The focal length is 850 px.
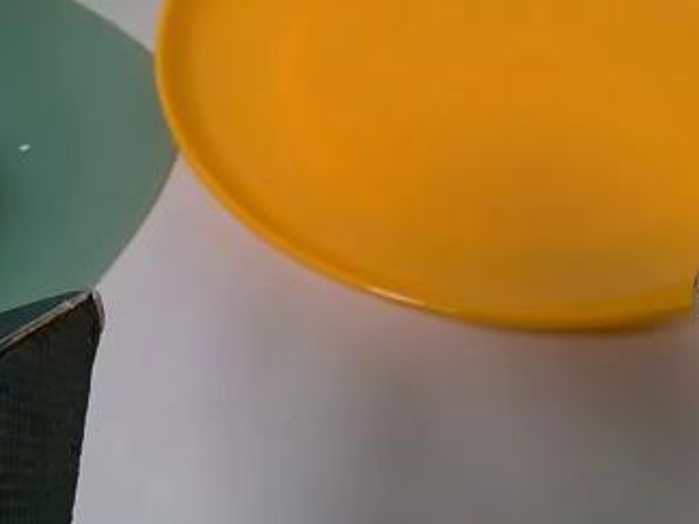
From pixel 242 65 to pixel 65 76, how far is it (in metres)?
0.06

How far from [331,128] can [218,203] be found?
1.46 inches

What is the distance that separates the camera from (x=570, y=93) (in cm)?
23.8

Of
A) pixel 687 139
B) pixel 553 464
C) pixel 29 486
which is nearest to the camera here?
pixel 29 486

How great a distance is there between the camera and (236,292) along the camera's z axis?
0.674 feet

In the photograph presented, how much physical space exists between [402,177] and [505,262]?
36 millimetres

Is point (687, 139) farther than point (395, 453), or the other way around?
point (687, 139)

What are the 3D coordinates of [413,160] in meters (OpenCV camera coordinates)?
(0.016, -0.027, 0.224)

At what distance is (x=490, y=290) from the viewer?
0.20 metres

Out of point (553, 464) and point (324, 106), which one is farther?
point (324, 106)

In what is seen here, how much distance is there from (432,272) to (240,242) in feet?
0.16

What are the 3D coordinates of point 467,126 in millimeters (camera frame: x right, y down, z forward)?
(32, -37, 232)

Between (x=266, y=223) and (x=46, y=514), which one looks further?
(x=266, y=223)

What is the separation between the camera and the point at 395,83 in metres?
0.24

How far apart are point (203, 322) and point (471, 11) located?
128mm

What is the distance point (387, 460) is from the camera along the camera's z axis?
0.18m

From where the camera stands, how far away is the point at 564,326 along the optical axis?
191mm

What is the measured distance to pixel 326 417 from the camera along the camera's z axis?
0.612ft

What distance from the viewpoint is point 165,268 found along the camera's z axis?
8.29 inches

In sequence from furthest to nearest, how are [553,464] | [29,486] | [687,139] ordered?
[687,139] > [553,464] > [29,486]

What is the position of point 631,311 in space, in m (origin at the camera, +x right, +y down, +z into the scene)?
(0.062, 0.011, 0.191)

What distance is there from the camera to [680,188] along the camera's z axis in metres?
0.22

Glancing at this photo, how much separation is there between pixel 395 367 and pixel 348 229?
0.122ft
